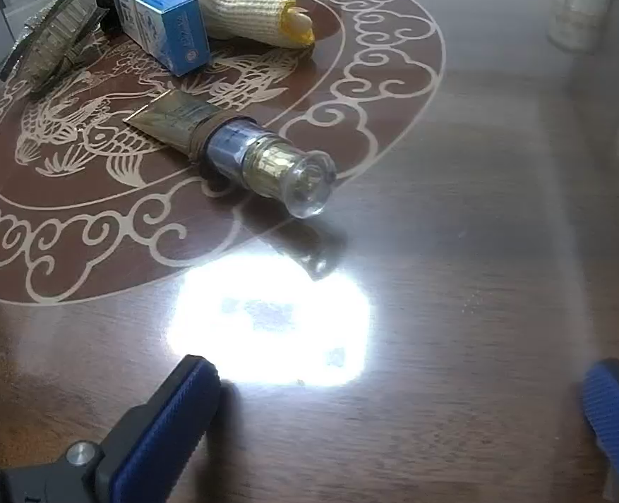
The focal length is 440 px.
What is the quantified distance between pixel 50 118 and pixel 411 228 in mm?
240

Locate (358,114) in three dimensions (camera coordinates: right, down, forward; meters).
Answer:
(0.020, -0.060, 0.185)

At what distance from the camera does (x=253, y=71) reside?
0.723 feet

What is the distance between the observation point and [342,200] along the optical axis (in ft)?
0.514

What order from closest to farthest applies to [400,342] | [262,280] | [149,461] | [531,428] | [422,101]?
[149,461], [531,428], [400,342], [262,280], [422,101]

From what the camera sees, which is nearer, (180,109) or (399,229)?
(399,229)

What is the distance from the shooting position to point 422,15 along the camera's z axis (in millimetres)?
238

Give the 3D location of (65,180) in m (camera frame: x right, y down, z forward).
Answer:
(-0.127, -0.034, 0.195)

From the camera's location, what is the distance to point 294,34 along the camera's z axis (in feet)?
0.681

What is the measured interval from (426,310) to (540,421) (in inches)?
1.87

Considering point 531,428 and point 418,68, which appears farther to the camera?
point 418,68

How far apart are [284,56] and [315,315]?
0.520 feet

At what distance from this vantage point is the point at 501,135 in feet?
0.542

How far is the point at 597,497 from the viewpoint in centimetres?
8.3

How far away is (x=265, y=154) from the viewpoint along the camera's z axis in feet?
0.450

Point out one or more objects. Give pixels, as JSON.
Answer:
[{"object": "clear cap", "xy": [305, 184]}]

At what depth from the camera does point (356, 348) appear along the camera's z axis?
123 mm

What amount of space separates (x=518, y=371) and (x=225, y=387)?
8.5 centimetres
